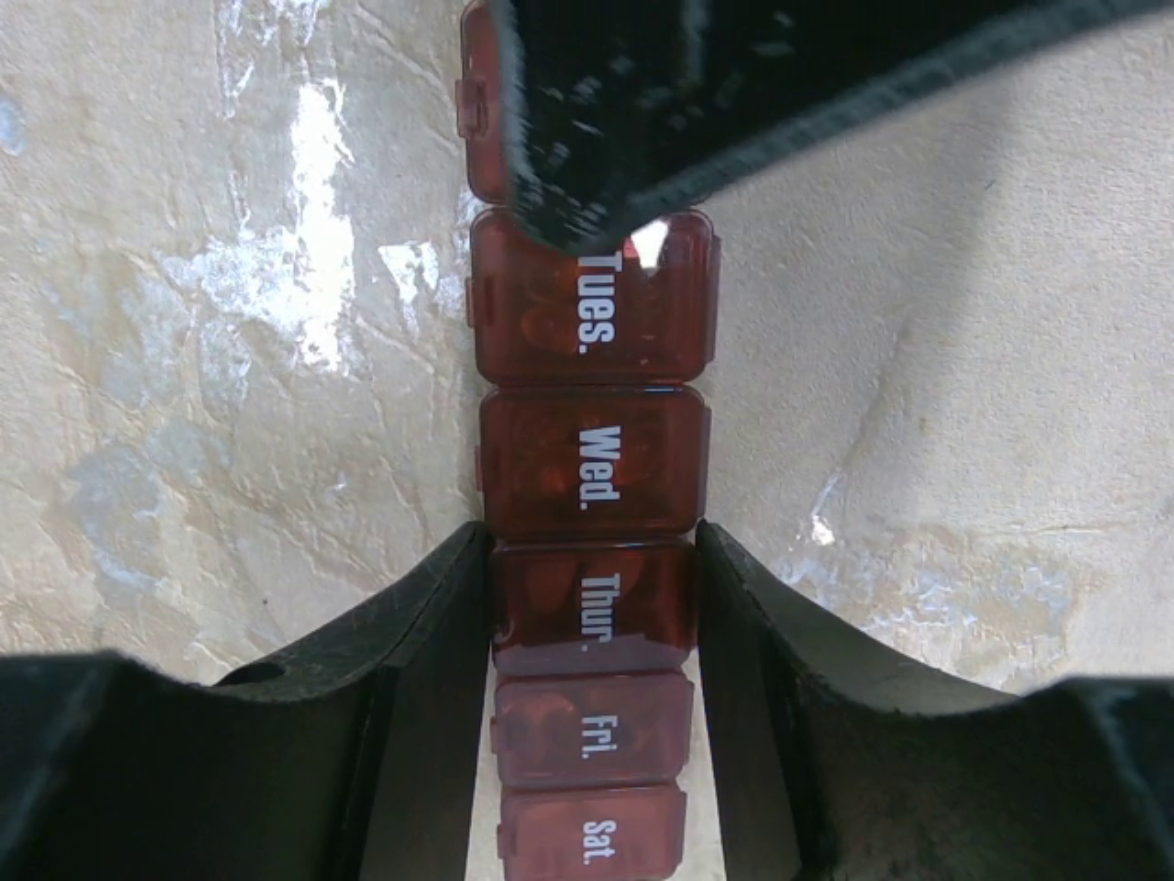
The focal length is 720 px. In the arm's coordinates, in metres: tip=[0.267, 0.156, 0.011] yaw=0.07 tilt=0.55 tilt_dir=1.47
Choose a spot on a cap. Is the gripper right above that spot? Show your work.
Cap: pixel (626, 316)
Where the gripper would land: (594, 538)
Offset right in the image: about 0.002 m
Offset up in the image: about 0.049 m
Image right, in the arm's axes = (cos(yaw), sin(yaw)) = (cos(0.07), sin(0.07)) = (0.998, 0.070)
Image up, in the arm's axes = (-sin(yaw), cos(yaw)) = (-0.070, 0.998)
Move = offset right * image right + offset up * image up = 0.002 * (0.998, 0.070) + 0.049 * (-0.070, 0.998) = (-0.001, 0.049) m
New position = tip + move = (0.267, 0.156) + (-0.001, 0.049) = (0.266, 0.205) m
Distance to move = sqrt((-0.001)^2 + 0.049^2) = 0.049 m
Lined up (within 0.02 m)? 0.049 >= 0.02, so no
